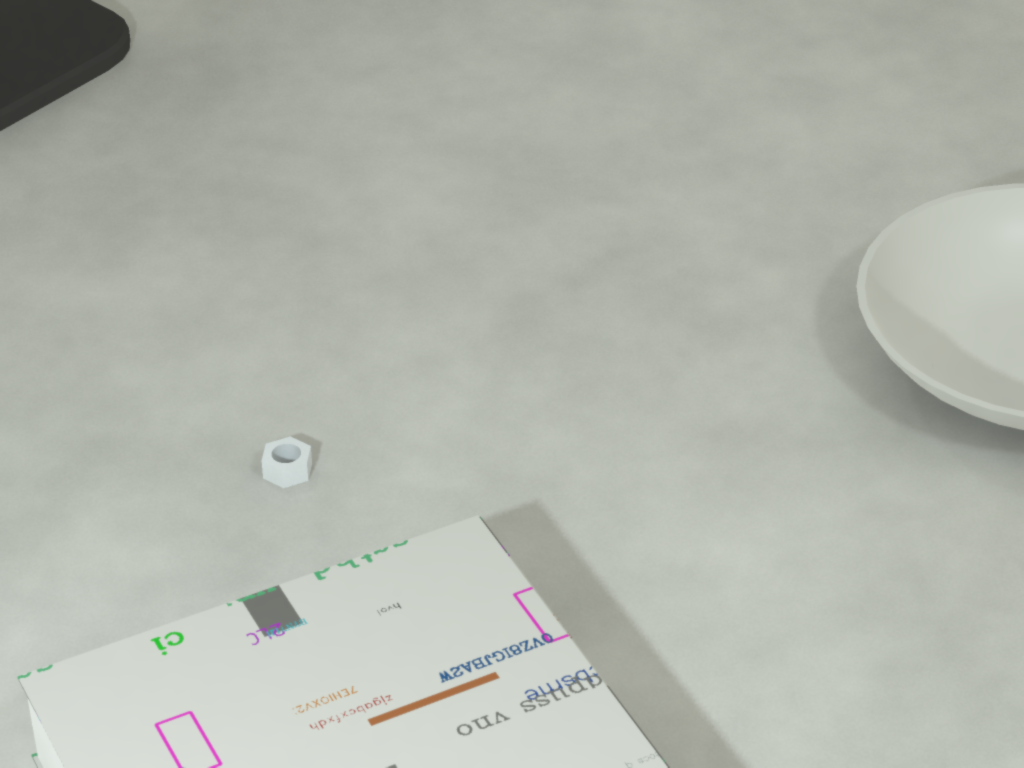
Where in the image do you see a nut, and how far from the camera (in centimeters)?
[286,454], 98.0 centimeters

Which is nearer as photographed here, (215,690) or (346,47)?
(215,690)

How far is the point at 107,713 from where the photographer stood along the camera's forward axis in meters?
0.838

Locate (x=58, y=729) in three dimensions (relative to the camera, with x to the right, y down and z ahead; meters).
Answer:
(-0.136, 0.104, 0.834)

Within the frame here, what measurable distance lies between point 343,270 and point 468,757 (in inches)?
11.66

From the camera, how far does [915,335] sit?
3.341 feet

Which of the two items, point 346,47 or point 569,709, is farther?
point 346,47

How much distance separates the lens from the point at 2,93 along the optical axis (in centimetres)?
115.1

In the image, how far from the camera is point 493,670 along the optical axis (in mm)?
850

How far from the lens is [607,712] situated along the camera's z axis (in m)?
0.836

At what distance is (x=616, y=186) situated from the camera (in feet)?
3.642

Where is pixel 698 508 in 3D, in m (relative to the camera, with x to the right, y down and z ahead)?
(0.065, 0.043, 0.960)

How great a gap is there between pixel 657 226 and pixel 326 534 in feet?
0.705

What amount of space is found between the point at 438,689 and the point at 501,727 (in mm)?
25

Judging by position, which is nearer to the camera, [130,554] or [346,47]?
[130,554]

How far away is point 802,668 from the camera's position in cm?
89.9

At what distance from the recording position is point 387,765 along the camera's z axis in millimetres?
820

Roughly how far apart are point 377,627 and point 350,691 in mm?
29
